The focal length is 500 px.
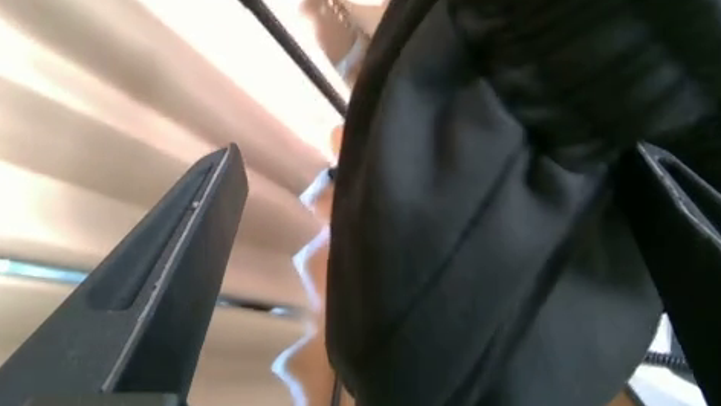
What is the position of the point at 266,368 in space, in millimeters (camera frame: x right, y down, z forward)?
(-223, 400, 1242)

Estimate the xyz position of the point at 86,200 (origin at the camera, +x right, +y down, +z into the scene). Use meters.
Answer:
(-0.392, -0.004, 0.745)

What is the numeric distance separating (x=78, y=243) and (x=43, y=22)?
295mm

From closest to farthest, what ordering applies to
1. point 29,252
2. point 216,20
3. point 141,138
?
point 29,252 → point 141,138 → point 216,20

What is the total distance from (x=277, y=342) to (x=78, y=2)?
2.747ft

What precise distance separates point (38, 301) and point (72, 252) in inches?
2.77

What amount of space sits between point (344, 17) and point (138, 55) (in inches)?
28.55

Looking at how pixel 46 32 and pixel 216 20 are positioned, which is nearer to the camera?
pixel 46 32

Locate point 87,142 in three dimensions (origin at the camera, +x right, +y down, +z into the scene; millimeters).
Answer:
(-378, -85, 718)

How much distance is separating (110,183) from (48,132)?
5.24 inches

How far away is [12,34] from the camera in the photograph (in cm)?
62.9

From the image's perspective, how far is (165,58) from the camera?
83.3 cm

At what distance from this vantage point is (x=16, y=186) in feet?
2.114

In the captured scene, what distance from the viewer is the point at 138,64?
0.811m

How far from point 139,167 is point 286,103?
0.449 meters

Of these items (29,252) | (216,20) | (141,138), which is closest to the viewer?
(29,252)

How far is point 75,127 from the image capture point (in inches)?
27.23

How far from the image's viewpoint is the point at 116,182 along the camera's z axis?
2.598 ft

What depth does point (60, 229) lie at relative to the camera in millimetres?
681

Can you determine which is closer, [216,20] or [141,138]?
[141,138]

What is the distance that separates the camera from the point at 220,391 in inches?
41.65

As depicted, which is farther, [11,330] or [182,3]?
[182,3]

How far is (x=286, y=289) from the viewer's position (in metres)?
1.216
